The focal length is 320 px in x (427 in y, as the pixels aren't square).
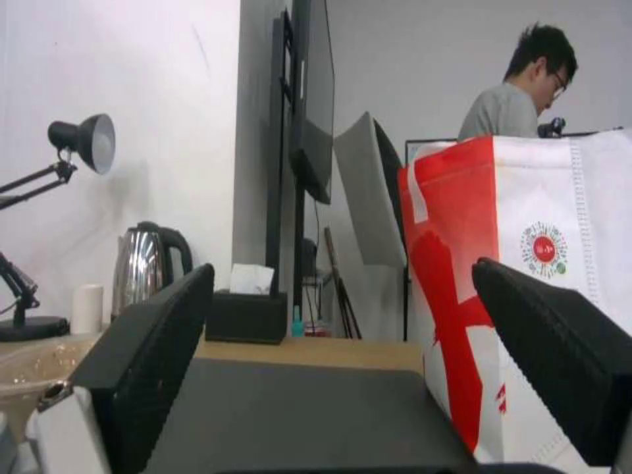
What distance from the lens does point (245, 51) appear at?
1.049m

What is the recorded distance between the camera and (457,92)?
3.280 m

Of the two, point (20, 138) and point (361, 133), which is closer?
point (20, 138)

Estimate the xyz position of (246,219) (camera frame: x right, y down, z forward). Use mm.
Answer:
(-242, -50, 1074)

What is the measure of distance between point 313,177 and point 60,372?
32.29 inches

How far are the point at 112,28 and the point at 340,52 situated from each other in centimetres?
285.7

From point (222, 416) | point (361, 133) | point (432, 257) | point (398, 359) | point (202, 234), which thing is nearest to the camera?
point (432, 257)

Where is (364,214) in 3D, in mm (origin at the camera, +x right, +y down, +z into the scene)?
(299, -124, 2106)

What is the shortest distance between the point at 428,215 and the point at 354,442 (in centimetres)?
24.1

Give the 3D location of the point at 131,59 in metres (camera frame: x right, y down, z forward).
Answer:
(-0.614, -0.443, 1.037)

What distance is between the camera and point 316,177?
1137 millimetres

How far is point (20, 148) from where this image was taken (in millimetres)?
1072

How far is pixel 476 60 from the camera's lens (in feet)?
10.667

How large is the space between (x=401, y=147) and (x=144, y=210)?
2840mm

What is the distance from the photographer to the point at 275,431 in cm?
43.8

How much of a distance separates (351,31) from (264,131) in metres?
2.762

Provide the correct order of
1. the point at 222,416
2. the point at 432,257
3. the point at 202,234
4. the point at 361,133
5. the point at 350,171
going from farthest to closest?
1. the point at 350,171
2. the point at 361,133
3. the point at 202,234
4. the point at 222,416
5. the point at 432,257

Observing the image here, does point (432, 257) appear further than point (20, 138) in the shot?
No

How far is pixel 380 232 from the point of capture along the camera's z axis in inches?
79.26

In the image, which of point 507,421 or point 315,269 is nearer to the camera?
point 507,421

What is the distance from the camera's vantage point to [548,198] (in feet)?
1.144

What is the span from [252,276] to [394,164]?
129.4 centimetres

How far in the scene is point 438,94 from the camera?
331.9cm
